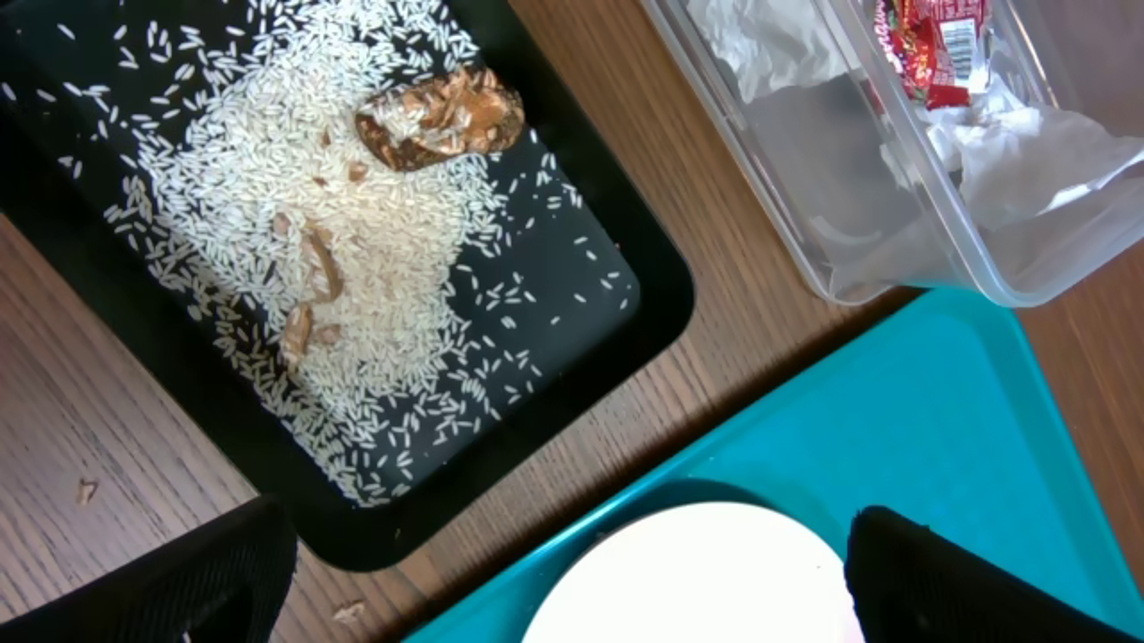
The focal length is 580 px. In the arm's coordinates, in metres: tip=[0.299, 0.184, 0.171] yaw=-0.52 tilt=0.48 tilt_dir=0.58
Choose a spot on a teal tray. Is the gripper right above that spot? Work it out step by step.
Teal tray: pixel (1001, 413)
Spot straight below the gripper: (485, 384)
Error right in the picture ≈ 0.293 m
Error up in the picture ≈ -0.023 m
Picture right, in the arm's axes = (cos(yaw), sin(yaw)) = (cos(-0.52), sin(-0.52)) = (0.868, -0.497)
Picture up, in the arm's axes = (-sin(yaw), cos(yaw)) = (0.497, 0.868)
Move = error right × picture right + error up × picture up = 0.293 × (0.868, -0.497) + (-0.023) × (0.497, 0.868) = (0.243, -0.166) m
Target = tip + move = (0.299, 0.184) + (0.243, -0.166) = (0.542, 0.018) m
Length of the move = √(0.243² + (-0.166)²) = 0.294 m
Lined up (within 0.02 m)? 0.294 ≥ 0.02, so no
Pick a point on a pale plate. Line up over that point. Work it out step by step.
Pale plate: pixel (680, 572)
Spot straight below the gripper: (485, 384)
Error right in the picture ≈ 0.096 m
Error up in the picture ≈ -0.095 m
Picture right, in the arm's axes = (cos(yaw), sin(yaw)) = (cos(-0.52), sin(-0.52)) = (0.868, -0.497)
Picture up, in the arm's axes = (-sin(yaw), cos(yaw)) = (0.497, 0.868)
Move = error right × picture right + error up × picture up = 0.096 × (0.868, -0.497) + (-0.095) × (0.497, 0.868) = (0.036, -0.130) m
Target = tip + move = (0.299, 0.184) + (0.036, -0.130) = (0.335, 0.054) m
Length of the move = √(0.036² + (-0.130)²) = 0.135 m
Lined up before moving (within 0.02 m)? 0.135 ≥ 0.02, so no
